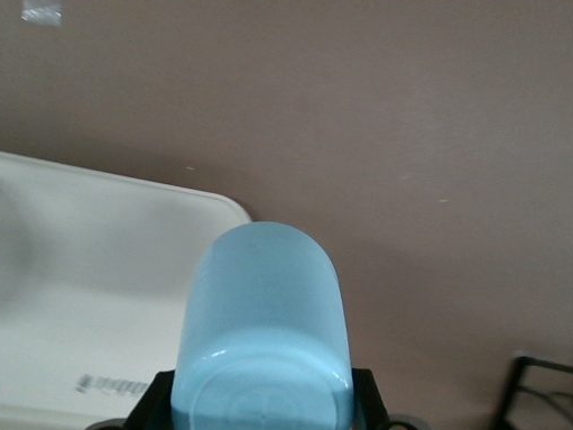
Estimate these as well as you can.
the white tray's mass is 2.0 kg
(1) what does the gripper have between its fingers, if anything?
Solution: it's holding a light blue cup.
(2) how far away is the blue cup located at (262, 355) from the camera in this shot
Solution: 13 cm.
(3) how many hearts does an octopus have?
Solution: an octopus has three hearts.
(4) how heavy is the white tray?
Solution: the white tray is 2.0 kg.
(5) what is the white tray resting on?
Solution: a brownish flat surface
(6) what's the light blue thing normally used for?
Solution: drinking from
(7) distance camera the tray located at (99, 322)
Solution: 34 cm.
